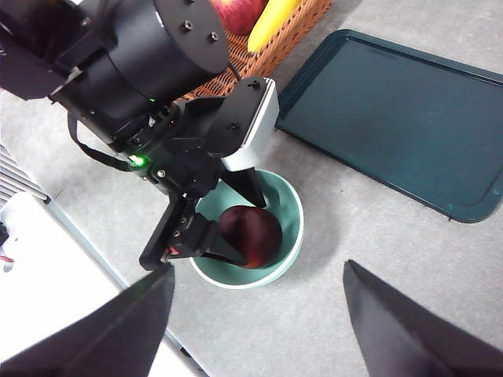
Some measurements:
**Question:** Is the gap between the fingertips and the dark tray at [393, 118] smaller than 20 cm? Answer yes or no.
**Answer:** No

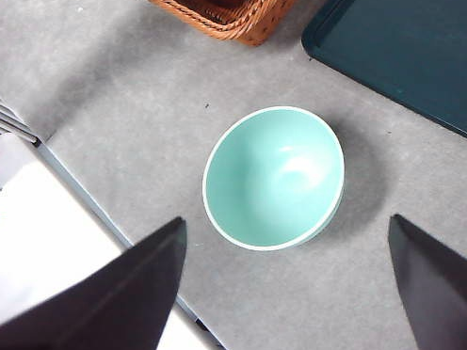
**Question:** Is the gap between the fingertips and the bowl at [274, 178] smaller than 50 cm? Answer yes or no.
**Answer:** Yes

